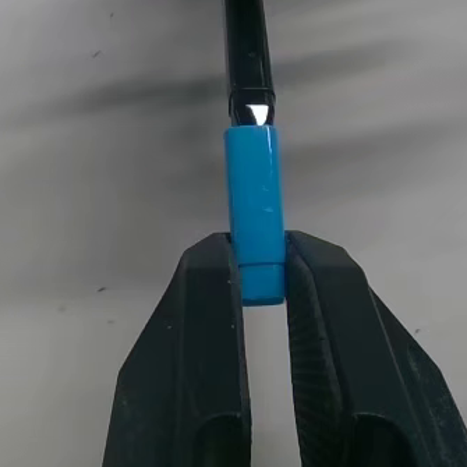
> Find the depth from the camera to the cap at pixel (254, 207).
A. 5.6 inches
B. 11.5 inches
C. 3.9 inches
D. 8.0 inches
C. 3.9 inches
